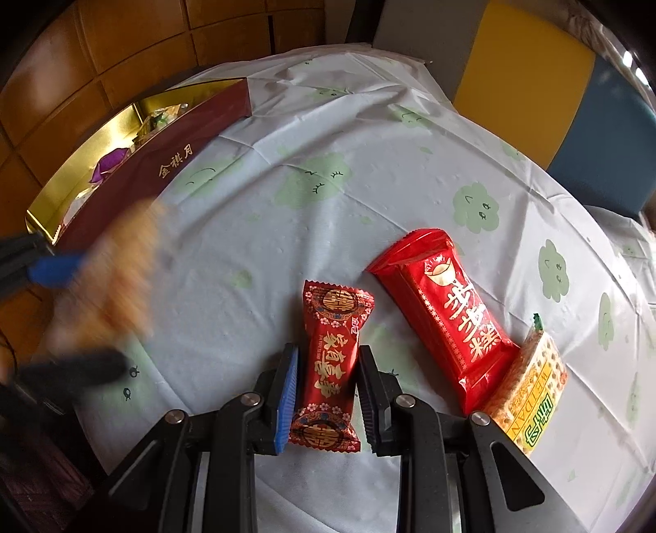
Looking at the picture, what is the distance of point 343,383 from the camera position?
0.104 metres

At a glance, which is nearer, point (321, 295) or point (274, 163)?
point (321, 295)

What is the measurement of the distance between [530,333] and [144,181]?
303mm

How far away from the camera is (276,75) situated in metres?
0.315

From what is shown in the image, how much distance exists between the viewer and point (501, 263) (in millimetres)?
153

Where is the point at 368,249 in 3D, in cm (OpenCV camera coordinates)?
(2.6, -2.3, 15.3)

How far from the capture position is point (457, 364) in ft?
0.367

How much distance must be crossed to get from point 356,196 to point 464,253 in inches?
3.40

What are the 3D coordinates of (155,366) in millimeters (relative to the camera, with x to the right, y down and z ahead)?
(-98, 46, 116)

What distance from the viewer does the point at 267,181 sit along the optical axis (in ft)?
0.590

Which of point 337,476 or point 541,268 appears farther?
point 541,268

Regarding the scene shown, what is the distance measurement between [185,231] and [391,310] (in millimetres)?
151

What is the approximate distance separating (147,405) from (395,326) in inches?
5.87

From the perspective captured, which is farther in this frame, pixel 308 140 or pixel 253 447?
pixel 308 140

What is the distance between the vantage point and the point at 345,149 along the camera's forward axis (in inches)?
7.74

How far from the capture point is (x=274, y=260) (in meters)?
0.147

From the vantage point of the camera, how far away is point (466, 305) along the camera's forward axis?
0.402 feet

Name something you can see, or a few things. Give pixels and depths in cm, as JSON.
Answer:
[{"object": "larger red packet", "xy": [446, 311], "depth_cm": 12.1}, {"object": "small dark red candy packet", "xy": [328, 369], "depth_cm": 10.6}, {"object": "yellow-green cracker packet", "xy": [528, 385], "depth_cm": 9.3}]
